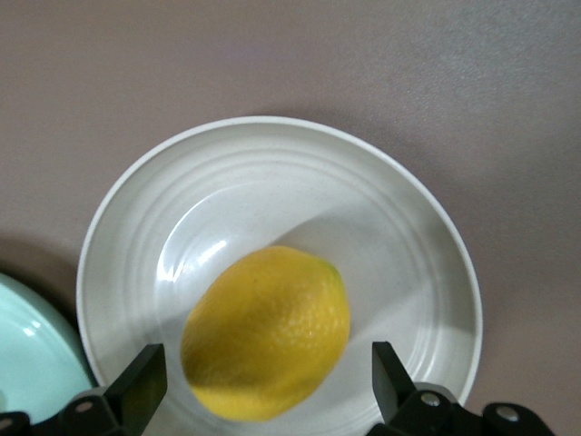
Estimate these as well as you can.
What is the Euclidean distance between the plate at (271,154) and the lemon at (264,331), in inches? 3 inches
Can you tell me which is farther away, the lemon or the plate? The plate
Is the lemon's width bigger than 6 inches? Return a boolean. False
